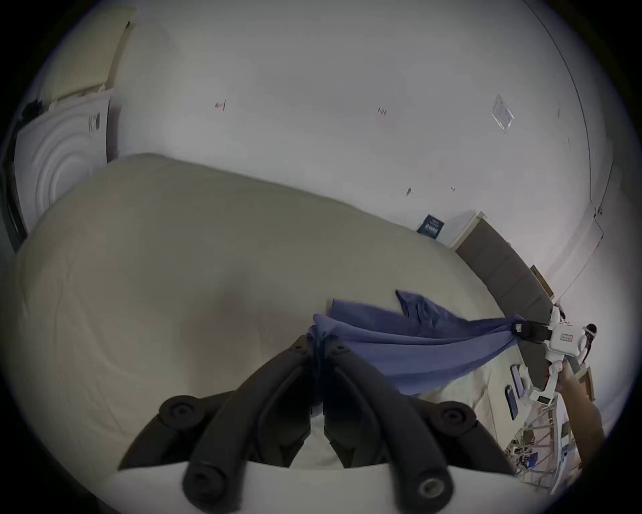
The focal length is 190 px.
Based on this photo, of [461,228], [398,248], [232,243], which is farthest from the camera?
[461,228]

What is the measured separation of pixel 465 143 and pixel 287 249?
1058 millimetres

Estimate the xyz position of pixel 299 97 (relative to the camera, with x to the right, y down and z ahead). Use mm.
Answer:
(-84, -620, 560)

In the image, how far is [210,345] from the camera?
8.84 inches

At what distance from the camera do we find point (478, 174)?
81.2 cm

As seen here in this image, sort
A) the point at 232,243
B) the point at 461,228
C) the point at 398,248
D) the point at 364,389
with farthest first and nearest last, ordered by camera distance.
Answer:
the point at 461,228 → the point at 398,248 → the point at 232,243 → the point at 364,389

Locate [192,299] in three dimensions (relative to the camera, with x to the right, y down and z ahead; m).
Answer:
(-0.212, 0.068, 0.260)

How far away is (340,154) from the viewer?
0.732 m

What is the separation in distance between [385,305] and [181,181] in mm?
723

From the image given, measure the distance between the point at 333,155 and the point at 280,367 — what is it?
81.9 centimetres

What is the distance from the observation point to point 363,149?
0.727 meters

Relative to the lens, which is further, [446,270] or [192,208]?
[446,270]

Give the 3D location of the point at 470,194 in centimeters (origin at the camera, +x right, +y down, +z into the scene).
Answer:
(92.6, -39.2, 90.3)

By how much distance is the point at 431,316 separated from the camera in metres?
0.443

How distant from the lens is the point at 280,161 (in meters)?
0.723

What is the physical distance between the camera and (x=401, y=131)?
674 millimetres

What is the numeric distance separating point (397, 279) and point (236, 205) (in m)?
0.528

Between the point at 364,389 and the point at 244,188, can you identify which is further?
the point at 244,188

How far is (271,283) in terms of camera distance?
0.356 metres

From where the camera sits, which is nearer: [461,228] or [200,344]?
[200,344]

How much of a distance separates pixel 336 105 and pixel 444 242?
3.516ft

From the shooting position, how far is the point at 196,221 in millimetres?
391

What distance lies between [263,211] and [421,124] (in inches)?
31.26
